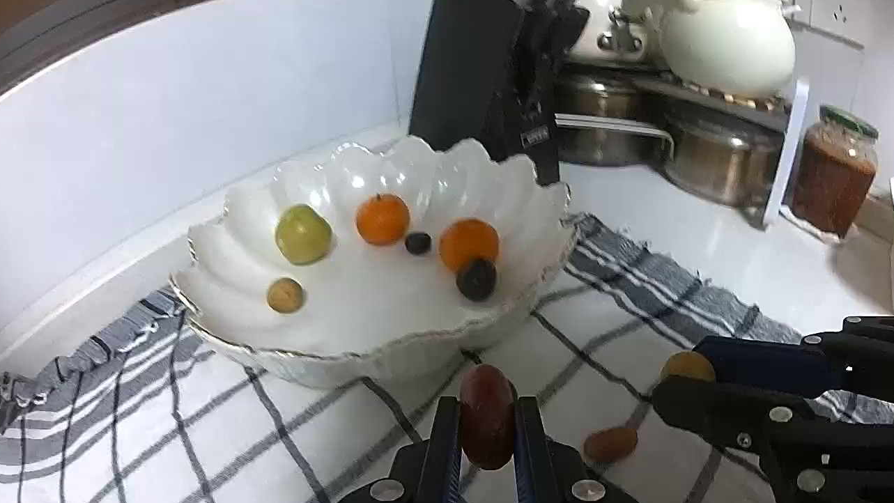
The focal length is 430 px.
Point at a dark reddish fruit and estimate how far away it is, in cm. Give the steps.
Location: (485, 391)
Opposite edges: (486, 364), (486, 469)
Size in pixels = 469 - 364 = 105 px
True size: about 3.1 cm
Distance from the camera = focal length * true size / size in pixels = 430 * 3.1 / 105 = 12.7 cm
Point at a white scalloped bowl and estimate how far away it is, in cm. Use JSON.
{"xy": [388, 312], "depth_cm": 29.6}
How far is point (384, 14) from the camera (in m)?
0.394
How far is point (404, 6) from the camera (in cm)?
40.8
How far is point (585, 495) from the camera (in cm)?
7.7
